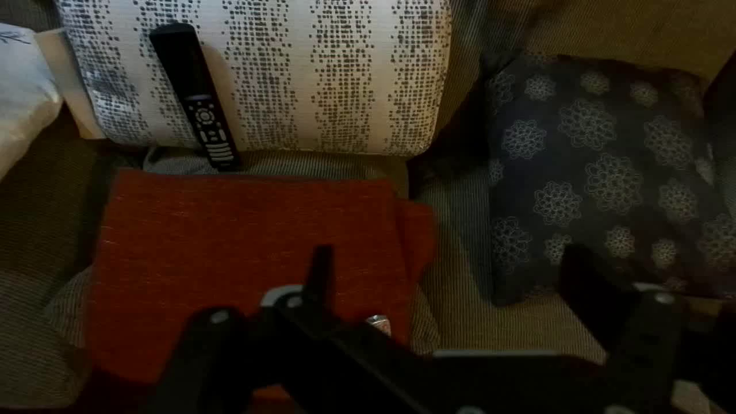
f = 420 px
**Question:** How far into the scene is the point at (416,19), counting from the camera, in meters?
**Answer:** 0.620 meters

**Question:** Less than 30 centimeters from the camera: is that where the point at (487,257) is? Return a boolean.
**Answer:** false

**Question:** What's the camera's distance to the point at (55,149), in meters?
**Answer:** 0.708 meters

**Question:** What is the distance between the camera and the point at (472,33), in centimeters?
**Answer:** 77.2 centimeters

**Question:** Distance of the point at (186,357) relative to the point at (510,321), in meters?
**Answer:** 0.729 meters

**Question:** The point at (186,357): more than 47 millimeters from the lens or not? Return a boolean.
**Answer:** true

